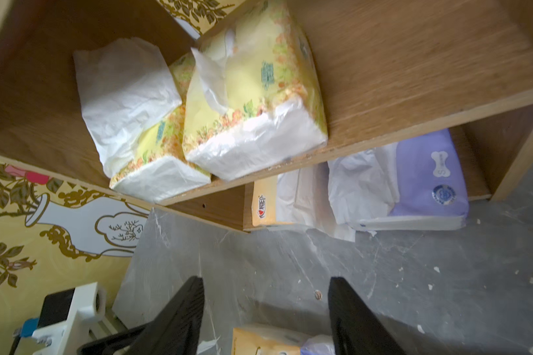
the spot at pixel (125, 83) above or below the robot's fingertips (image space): Above
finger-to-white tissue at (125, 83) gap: 201 mm
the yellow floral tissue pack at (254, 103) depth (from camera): 129 mm
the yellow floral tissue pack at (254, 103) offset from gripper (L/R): Left: 6 mm
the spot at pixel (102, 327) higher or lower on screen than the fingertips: Lower
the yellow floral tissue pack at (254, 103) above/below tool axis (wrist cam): Up: 59 mm
